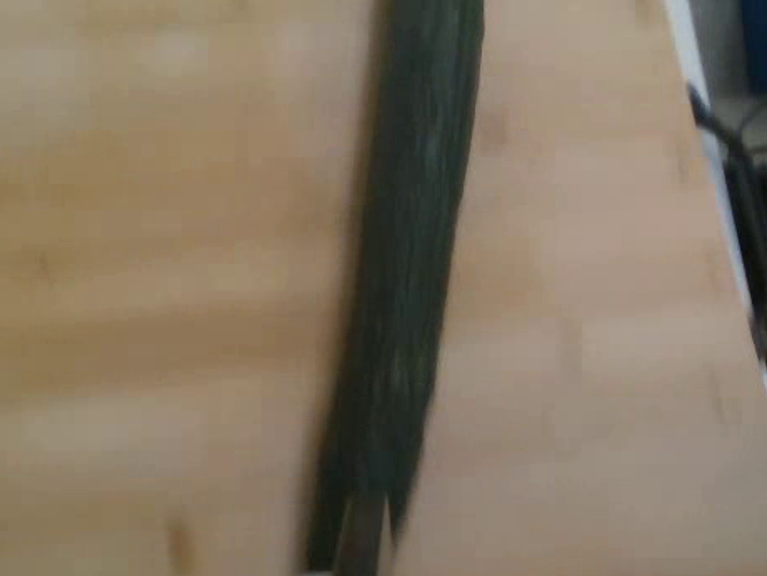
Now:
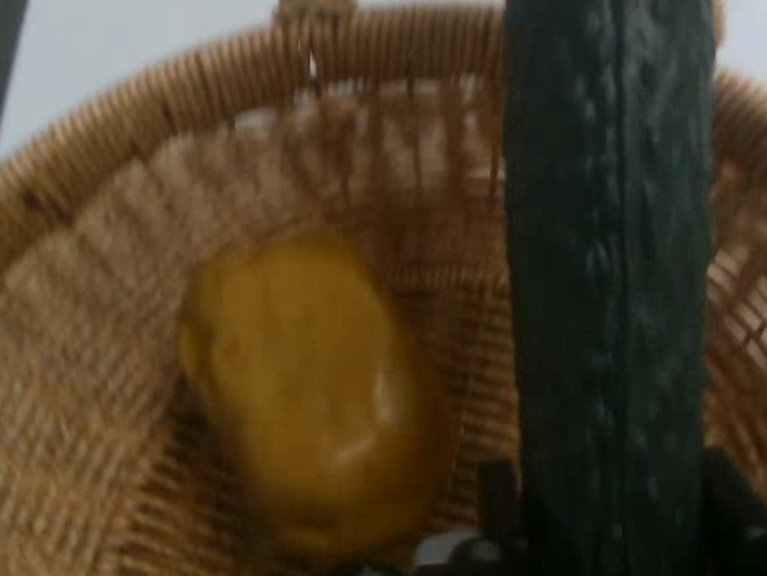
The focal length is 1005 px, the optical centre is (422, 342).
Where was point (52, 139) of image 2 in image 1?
out of view
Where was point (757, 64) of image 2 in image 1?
out of view
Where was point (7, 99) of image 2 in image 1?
out of view
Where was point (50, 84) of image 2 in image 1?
out of view
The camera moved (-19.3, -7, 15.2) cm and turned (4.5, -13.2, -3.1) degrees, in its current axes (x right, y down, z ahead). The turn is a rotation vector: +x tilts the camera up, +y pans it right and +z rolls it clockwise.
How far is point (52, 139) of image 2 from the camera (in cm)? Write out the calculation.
Match in image 1: out of view, so can't triangulate
Estimated depth ≈ 24.3 cm
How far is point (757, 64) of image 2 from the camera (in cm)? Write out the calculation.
Match in image 1: out of view, so can't triangulate
Estimated depth ≈ 32.0 cm
